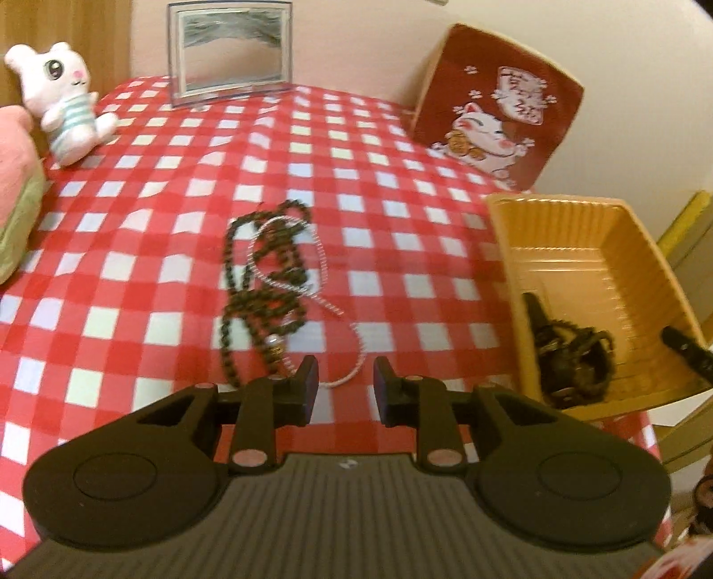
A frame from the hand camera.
Give the depth of the spot at pixel 544,289 relative to the camera.
(A) 0.341 m
(B) 0.233 m
Answer: (A)
Find the depth of the spot at pixel 377,31.
(A) 0.498 m
(B) 1.081 m
Answer: (A)
depth of the spot at pixel 200,65 relative to the spot at pixel 551,304, how much more
(A) 0.042 m
(B) 0.068 m
(C) 0.110 m
Answer: (B)
Tell me the distance from the camera to the spot at pixel 437,156.
(A) 0.051 m
(B) 0.232 m
(C) 0.495 m
(D) 0.109 m
Answer: (C)
please estimate depth for the spot at pixel 366,435
(A) 0.391 m
(B) 0.206 m
(C) 1.401 m
(D) 0.740 m
Answer: (B)
Find the depth of the spot at pixel 86,307.
(A) 0.838 m
(B) 0.202 m
(C) 0.412 m
Answer: (B)
